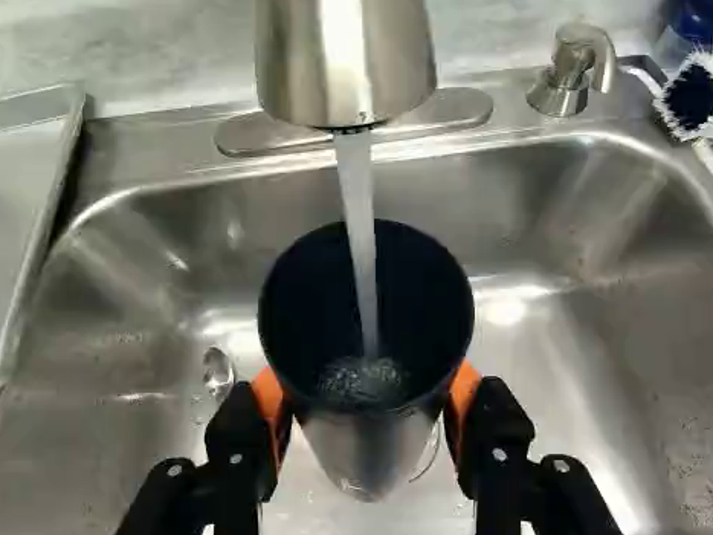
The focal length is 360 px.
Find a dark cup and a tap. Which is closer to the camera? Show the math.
Dark cup: pixel (316, 263), depth ~ 16.0 cm
Tap: pixel (344, 52), depth ~ 9.0 cm
Depths: 9.0 < 16.0
Answer: tap
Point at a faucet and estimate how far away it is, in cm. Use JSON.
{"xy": [585, 49], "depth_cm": 28.9}
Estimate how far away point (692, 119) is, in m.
0.29
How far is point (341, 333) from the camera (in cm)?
19.2
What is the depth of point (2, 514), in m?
0.23
